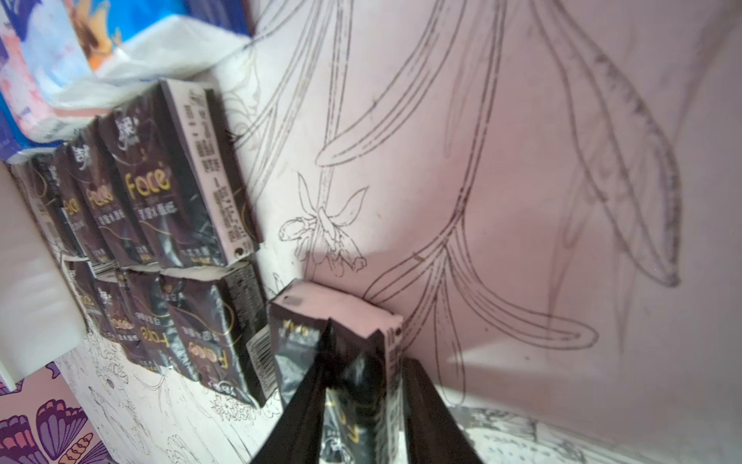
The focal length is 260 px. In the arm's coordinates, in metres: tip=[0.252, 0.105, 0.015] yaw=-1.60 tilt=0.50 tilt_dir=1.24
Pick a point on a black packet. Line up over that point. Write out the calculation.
Black packet: pixel (297, 336)
Where the gripper would land: (366, 375)
Gap right in the picture ≈ -0.022 m
Gap up in the picture ≈ 0.015 m
Picture right, in the arm's axes = (cos(yaw), sin(yaw)) = (cos(-1.60), sin(-1.60)) = (-0.029, -1.000)
Picture up, in the arm's axes = (-sin(yaw), cos(yaw)) = (1.000, -0.029)
Move = gap right × picture right + gap up × picture up = -0.022 × (-0.029, -1.000) + 0.015 × (1.000, -0.029) = (0.016, 0.022) m
New position = tip + move = (0.252, 0.105) + (0.016, 0.022) = (0.268, 0.127) m
Distance to move = √(0.016² + 0.022²) = 0.027 m
Lined up before the move (within 0.02 m)? 0.027 ≥ 0.02, so no
